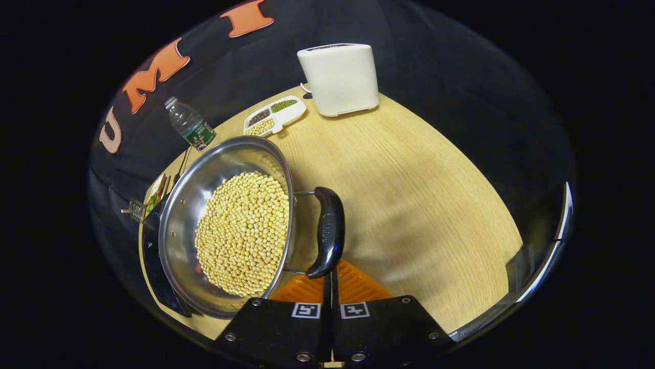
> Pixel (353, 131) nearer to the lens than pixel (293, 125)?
Yes.
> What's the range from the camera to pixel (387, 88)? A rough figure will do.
541 millimetres.
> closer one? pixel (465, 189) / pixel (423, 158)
Pixel (465, 189).
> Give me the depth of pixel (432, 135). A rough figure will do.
215 millimetres.
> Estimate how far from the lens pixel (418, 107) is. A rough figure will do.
541 millimetres.
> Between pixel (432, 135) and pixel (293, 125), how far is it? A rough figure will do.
268 millimetres.
